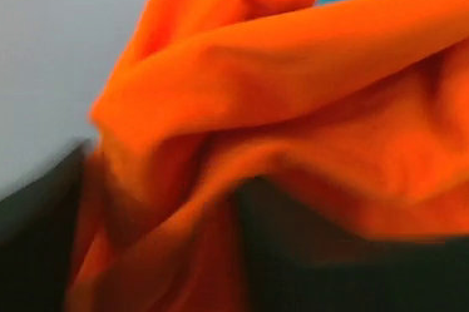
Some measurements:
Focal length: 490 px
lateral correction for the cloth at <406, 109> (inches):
right 2.7
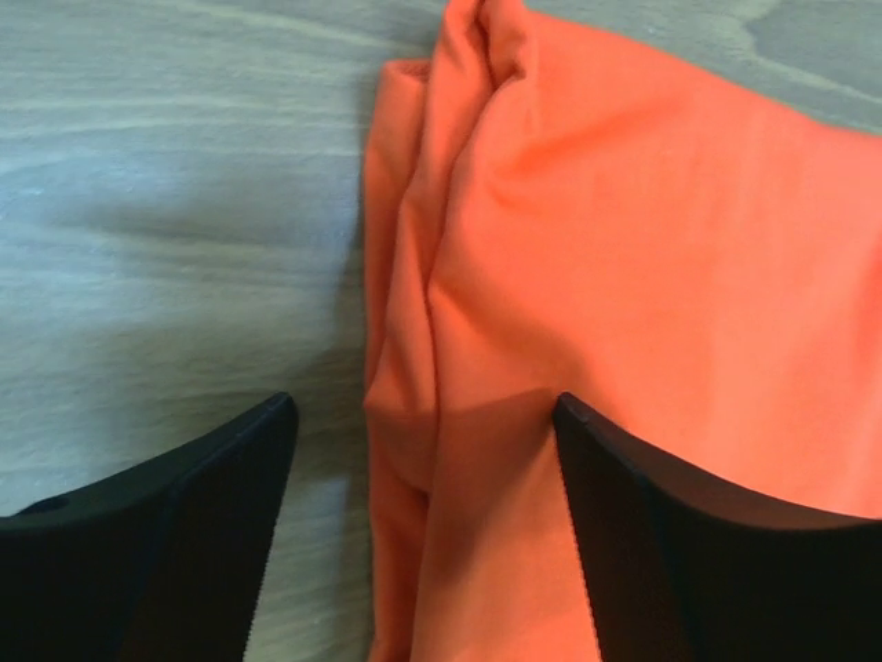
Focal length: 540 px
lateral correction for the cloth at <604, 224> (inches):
right 2.0
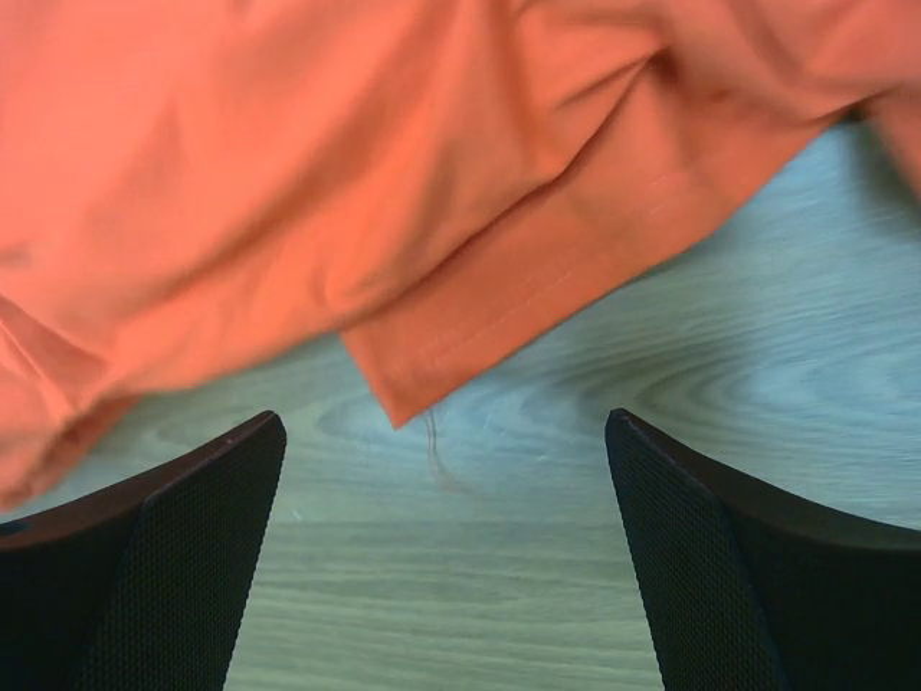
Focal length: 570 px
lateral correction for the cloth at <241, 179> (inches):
left 2.7
